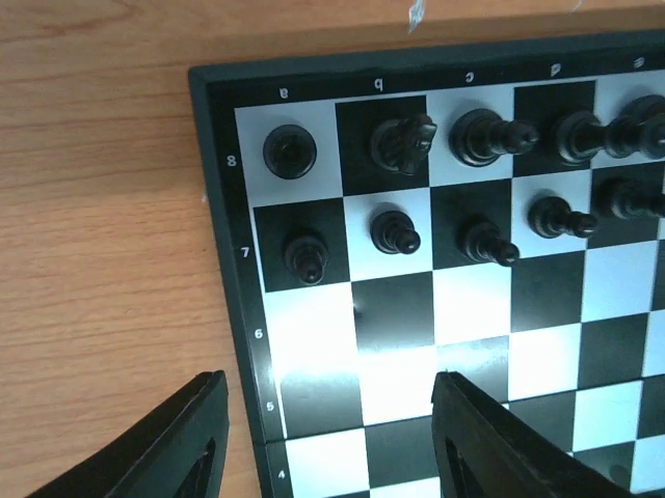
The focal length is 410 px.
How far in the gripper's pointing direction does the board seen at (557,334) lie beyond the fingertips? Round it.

Around 7 centimeters forward.

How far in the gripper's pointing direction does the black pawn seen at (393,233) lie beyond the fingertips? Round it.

Around 5 centimeters forward.

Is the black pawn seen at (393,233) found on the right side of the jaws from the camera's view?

Yes.

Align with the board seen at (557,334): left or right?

The board seen at (557,334)? right.

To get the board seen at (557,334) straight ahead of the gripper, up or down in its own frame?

You'd move down.

